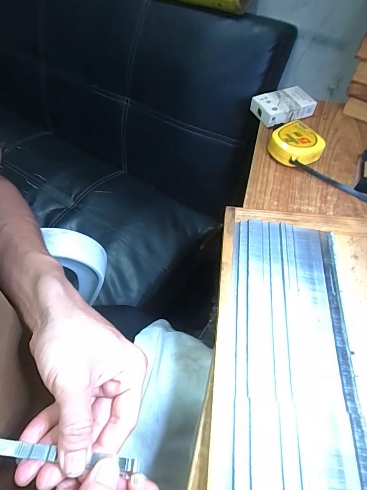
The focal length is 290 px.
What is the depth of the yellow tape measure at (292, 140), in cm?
41.8
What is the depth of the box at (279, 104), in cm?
47.7
